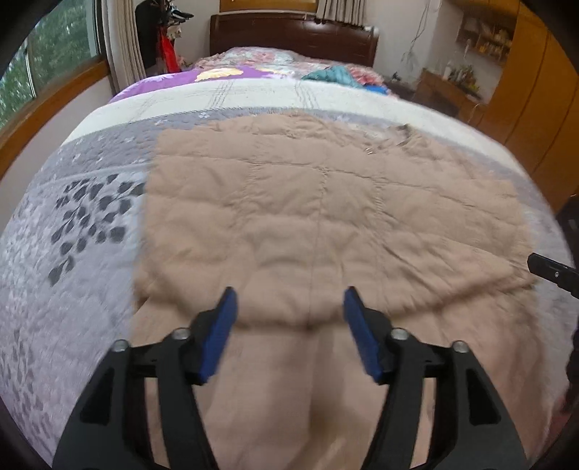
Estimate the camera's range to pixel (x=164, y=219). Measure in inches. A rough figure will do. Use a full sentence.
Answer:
The distance from the camera to pixel (x=164, y=219) is 7 inches.
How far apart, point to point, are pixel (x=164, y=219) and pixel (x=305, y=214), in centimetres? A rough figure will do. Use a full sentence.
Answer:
Between pixel (x=164, y=219) and pixel (x=305, y=214), the distance is 13 centimetres.
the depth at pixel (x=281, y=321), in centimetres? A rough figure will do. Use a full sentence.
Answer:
The range from the camera to pixel (x=281, y=321) is 14 centimetres.
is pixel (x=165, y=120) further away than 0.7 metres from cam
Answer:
Nope.
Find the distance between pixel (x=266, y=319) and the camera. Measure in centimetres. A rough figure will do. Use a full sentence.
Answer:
Pixel (x=266, y=319) appears at a camera distance of 14 centimetres.
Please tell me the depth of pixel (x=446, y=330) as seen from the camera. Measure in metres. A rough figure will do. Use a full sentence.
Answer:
The distance between the lens and pixel (x=446, y=330) is 0.15 metres.
